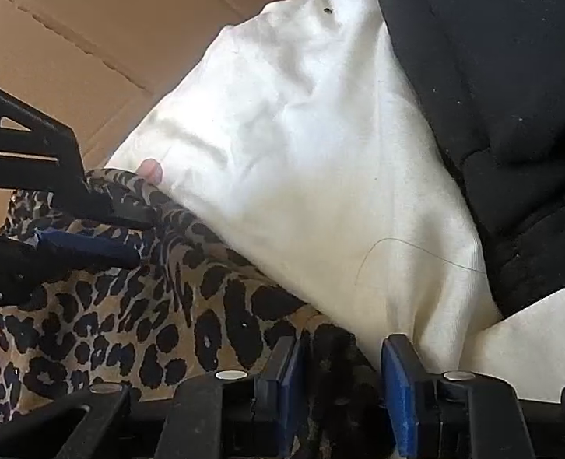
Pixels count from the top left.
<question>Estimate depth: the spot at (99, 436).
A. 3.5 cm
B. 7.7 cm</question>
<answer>B</answer>
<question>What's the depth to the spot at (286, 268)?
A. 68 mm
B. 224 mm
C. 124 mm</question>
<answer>B</answer>
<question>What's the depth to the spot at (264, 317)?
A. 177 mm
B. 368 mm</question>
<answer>A</answer>
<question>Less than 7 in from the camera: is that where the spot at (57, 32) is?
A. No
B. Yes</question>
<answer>A</answer>
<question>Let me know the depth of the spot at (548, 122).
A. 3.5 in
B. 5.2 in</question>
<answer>B</answer>
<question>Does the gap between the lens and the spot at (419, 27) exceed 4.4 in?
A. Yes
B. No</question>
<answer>A</answer>
